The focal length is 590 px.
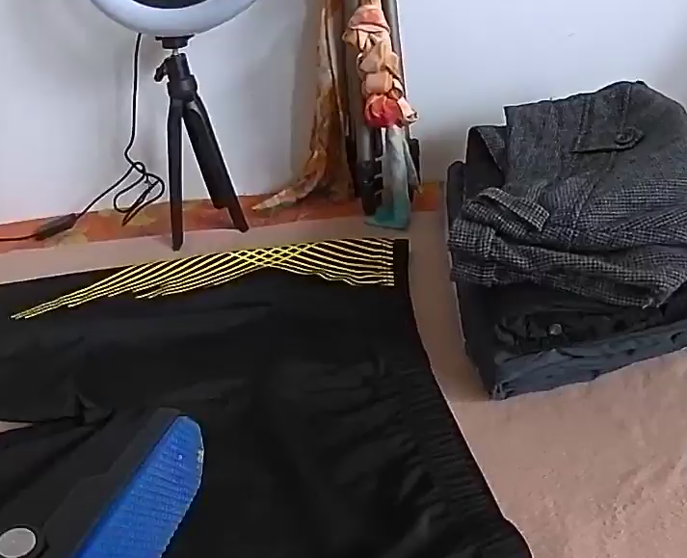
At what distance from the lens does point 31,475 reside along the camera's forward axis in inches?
14.87

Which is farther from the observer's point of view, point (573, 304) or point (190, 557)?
point (573, 304)

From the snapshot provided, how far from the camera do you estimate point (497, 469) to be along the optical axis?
37.5 cm

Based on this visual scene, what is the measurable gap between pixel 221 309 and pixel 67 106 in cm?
37.7

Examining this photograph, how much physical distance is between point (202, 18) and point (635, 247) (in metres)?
0.442

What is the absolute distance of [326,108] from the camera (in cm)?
64.5

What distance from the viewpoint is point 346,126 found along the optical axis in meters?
0.653

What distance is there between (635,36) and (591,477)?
52.9cm

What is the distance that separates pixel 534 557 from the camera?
12.38 inches

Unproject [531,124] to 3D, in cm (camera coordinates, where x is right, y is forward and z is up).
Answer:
(16.8, 50.9, 14.0)

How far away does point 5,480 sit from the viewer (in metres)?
0.375

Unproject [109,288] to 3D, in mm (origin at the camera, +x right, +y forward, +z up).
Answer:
(-243, 585, -11)

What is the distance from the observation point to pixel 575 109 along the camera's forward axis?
19.82 inches

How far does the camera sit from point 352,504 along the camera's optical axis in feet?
1.122

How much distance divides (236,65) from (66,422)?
0.443m

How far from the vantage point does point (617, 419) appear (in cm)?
39.3

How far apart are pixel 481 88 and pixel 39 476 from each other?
604 millimetres

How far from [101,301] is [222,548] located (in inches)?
12.60

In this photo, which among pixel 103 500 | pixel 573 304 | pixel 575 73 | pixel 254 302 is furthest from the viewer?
pixel 575 73

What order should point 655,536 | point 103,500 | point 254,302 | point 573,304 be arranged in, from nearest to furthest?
point 103,500 → point 655,536 → point 573,304 → point 254,302

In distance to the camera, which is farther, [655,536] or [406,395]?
[406,395]

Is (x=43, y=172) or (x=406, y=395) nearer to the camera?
(x=406, y=395)

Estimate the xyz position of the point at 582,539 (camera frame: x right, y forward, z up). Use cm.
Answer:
(14.0, 31.9, -16.1)
